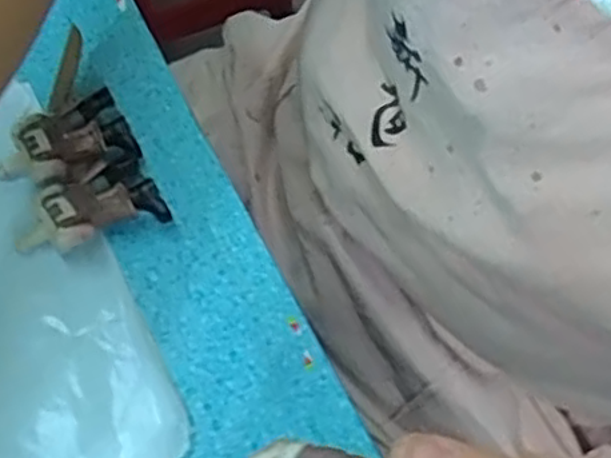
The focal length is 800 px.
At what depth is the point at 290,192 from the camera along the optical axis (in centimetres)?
43.3

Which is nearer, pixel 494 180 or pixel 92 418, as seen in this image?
pixel 494 180

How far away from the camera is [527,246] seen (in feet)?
0.825

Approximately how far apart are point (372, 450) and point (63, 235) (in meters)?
0.142

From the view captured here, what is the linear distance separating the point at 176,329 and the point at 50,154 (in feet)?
0.294

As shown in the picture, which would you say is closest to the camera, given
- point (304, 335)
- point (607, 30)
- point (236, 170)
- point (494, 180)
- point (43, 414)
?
point (607, 30)

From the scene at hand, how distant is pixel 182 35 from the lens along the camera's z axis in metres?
1.109

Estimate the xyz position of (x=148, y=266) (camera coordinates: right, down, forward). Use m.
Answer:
(-0.065, 0.015, 0.327)

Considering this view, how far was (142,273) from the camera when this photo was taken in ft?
1.067

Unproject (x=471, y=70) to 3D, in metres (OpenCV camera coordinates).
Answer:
(0.050, -0.048, 0.243)

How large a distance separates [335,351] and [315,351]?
0.120 m

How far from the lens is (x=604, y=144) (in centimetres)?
22.4

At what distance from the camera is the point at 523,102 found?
23.6cm

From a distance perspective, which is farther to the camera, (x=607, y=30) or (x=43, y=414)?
(x=43, y=414)

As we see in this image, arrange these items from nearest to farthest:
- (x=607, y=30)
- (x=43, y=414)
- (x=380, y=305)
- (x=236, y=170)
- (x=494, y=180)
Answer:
(x=607, y=30) < (x=494, y=180) < (x=43, y=414) < (x=380, y=305) < (x=236, y=170)

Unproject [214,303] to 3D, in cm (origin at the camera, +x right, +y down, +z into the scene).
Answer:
(-3.8, 3.0, 32.5)

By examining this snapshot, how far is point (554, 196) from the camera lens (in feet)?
0.780

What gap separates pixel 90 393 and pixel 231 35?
316mm

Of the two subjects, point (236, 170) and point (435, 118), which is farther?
point (236, 170)

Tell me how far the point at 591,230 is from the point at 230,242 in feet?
0.502

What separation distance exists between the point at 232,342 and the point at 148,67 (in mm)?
140

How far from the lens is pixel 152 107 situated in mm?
361

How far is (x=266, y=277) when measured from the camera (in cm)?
33.4
